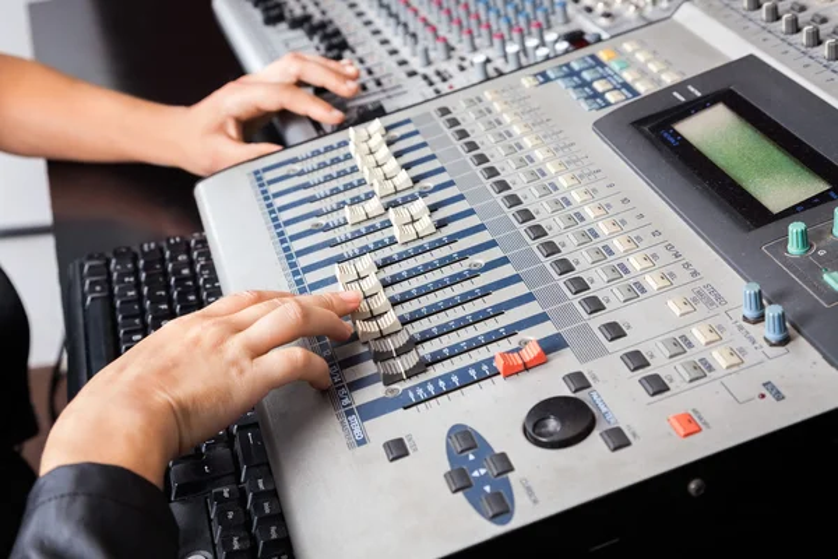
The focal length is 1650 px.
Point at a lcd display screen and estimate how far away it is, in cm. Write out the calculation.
Position in the image: (750, 158)
Edge pixels: (689, 116), (810, 197)
Apparent size = √((810 - 689)² + (197 - 116)²) = 146 px
Real size ≈ 9.3 cm
Depth = focal length × real size / apparent size = 1650 × 9.3 / 146 = 105.1 cm
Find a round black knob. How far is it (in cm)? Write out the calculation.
Position in the image: (559, 422)
Edge pixels: (524, 429), (595, 417)
Apparent size = √((595 - 524)² + (429 - 417)²) = 72 px
Real size ≈ 4.0 cm
Depth = focal length × real size / apparent size = 1650 × 4.0 / 72 = 91.7 cm
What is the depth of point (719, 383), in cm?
92.3
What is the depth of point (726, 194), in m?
1.025
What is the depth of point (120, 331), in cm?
117.9
